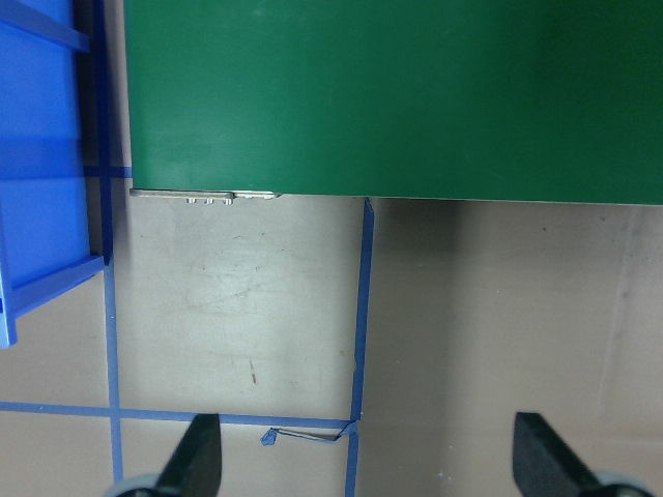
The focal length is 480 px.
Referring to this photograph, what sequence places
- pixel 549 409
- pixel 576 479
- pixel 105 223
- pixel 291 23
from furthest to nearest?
pixel 549 409, pixel 105 223, pixel 291 23, pixel 576 479

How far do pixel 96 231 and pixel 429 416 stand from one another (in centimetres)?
36.5

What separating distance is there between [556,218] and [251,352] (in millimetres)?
312

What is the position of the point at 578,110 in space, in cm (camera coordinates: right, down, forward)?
(17.9, -10.3, 35.2)

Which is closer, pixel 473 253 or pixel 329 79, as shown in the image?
pixel 329 79

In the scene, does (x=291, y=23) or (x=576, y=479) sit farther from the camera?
(x=291, y=23)

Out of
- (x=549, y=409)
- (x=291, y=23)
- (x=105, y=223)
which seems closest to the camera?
(x=291, y=23)

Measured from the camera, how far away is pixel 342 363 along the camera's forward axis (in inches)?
18.42

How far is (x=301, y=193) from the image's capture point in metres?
0.363

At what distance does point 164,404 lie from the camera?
478 mm

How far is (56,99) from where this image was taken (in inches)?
15.09

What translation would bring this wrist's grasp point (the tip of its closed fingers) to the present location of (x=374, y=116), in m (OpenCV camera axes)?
(0.017, -0.156, 0.193)

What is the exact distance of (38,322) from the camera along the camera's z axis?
463 mm

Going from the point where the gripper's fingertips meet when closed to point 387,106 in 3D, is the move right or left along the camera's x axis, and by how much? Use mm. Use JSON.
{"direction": "right", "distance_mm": 27}

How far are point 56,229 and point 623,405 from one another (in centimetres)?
54.5

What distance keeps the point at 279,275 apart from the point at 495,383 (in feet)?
0.774

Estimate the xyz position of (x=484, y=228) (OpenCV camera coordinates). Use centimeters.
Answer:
(13.7, -2.0, 44.0)

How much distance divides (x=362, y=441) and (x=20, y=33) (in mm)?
449

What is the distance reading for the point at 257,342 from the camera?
0.465 m

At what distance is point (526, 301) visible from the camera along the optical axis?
45.3cm

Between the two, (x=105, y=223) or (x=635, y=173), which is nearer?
(x=635, y=173)

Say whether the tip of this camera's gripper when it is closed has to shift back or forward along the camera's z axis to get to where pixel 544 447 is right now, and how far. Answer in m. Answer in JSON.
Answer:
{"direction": "back", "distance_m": 0.036}

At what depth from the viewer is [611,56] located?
1.129 feet

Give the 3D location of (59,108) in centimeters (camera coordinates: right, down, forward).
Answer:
(-22.2, -11.5, 38.7)

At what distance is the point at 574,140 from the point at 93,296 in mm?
438

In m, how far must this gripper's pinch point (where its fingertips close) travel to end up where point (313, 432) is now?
0.347

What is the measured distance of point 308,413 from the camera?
0.479 metres
